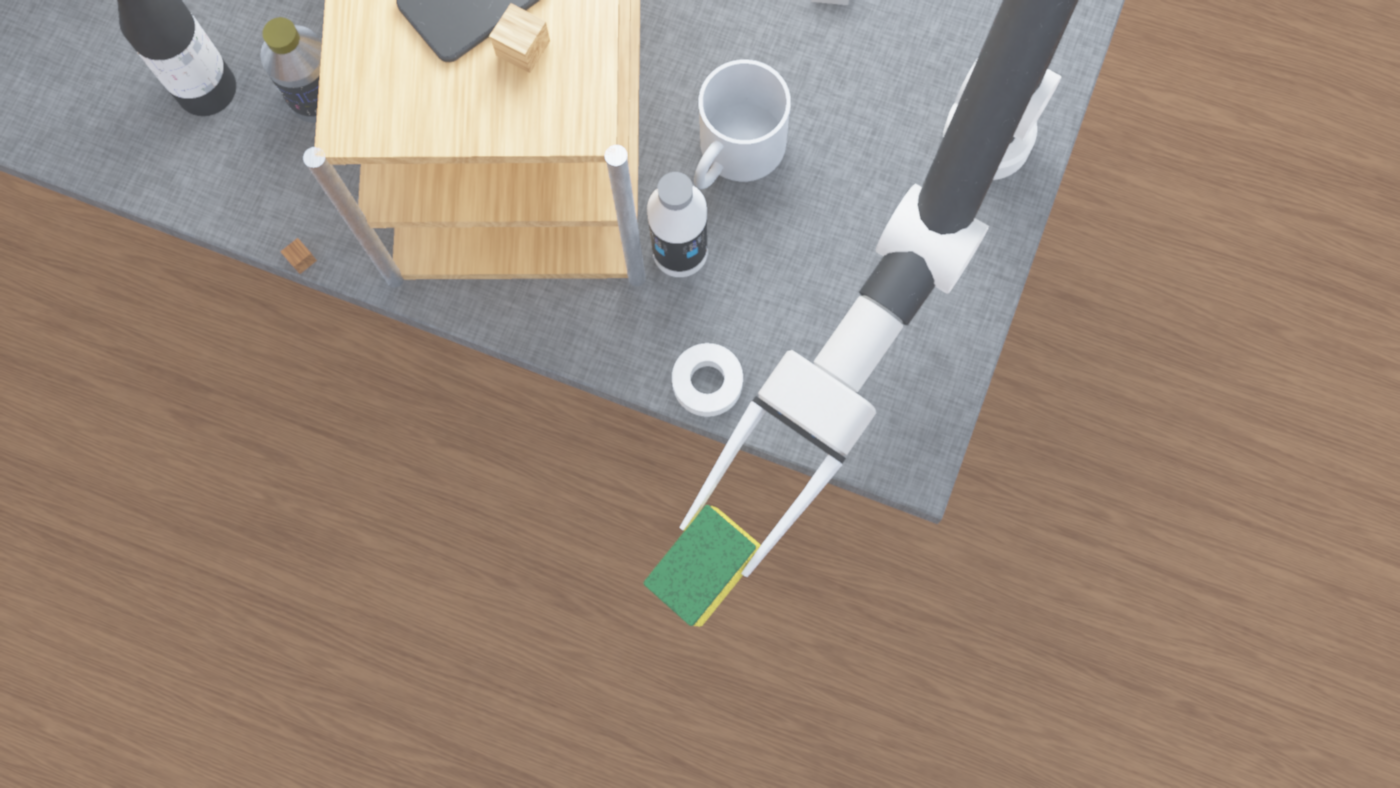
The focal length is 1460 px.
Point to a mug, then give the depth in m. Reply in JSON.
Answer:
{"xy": [742, 115], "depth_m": 1.408}

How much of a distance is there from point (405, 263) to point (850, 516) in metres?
0.918

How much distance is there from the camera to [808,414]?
118.3cm

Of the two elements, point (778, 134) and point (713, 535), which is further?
point (778, 134)

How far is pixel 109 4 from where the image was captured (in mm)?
1452

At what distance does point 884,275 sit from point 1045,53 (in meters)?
0.219

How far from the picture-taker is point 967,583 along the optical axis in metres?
2.055

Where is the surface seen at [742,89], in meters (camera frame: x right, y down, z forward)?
(0.040, -0.289, 1.383)

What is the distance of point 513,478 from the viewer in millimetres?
2102

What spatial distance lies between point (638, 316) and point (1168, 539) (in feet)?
3.432

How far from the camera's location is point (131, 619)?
2059 millimetres

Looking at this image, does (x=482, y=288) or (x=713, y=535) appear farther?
(x=482, y=288)

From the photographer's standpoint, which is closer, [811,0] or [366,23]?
[366,23]

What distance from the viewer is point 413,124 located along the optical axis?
3.634ft

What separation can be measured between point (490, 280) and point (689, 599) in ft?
1.247

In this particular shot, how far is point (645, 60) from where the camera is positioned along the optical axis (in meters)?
1.429

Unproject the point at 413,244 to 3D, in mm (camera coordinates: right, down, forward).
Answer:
(-269, -140, 1370)

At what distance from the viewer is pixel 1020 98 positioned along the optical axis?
109.1 cm

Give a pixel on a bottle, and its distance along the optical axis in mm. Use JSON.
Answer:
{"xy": [293, 65], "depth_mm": 1321}
